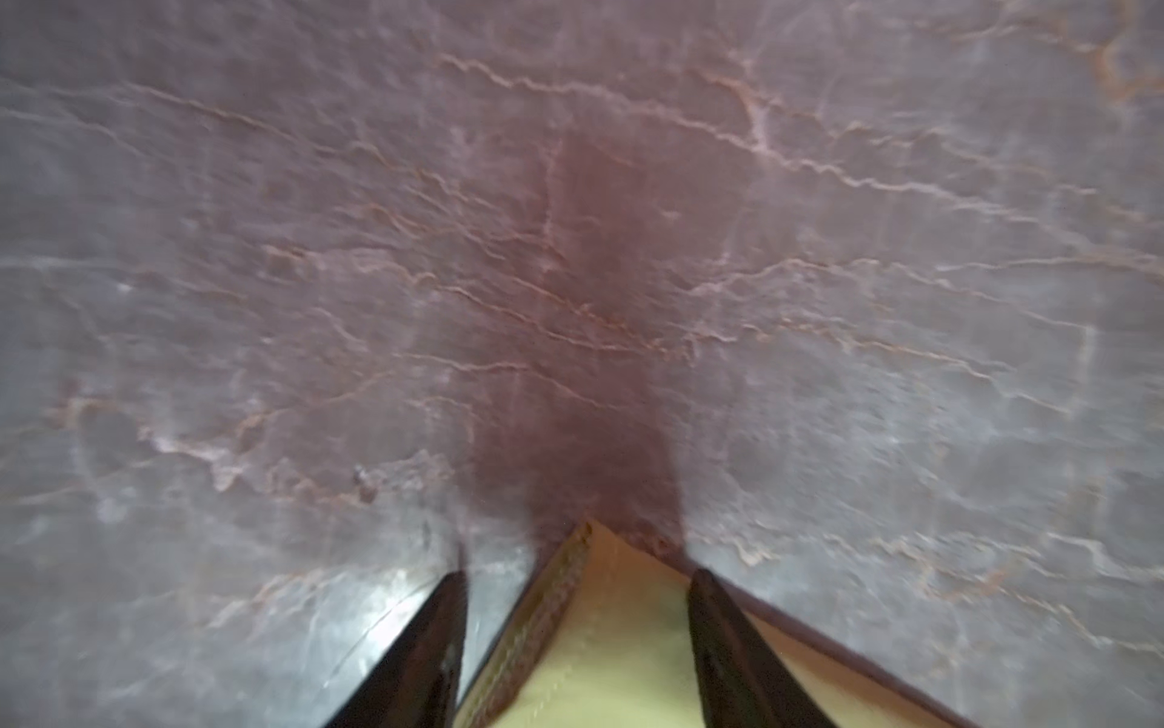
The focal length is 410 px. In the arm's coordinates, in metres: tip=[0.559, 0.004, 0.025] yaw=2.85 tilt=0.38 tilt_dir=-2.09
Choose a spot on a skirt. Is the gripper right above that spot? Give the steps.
Skirt: at (617, 630)
Going straight down, the gripper lands at: (578, 589)
Error right in the picture ≈ 0.009 m
Error up in the picture ≈ -0.010 m
Picture right, in the arm's axes = (cos(yaw), sin(yaw)) = (cos(2.85), sin(2.85)) = (-0.958, 0.287)
Picture up, in the arm's axes = (-sin(yaw), cos(yaw)) = (-0.287, -0.958)
Move = error right × picture right + error up × picture up = 0.009 × (-0.958, 0.287) + (-0.010) × (-0.287, -0.958) = (-0.006, 0.012) m
Target = tip + move = (0.559, 0.004) + (-0.006, 0.012) = (0.553, 0.016) m
Distance to move = √((-0.006)² + 0.012²) = 0.013 m
Lined up (within 0.02 m)? 0.013 < 0.02, so yes
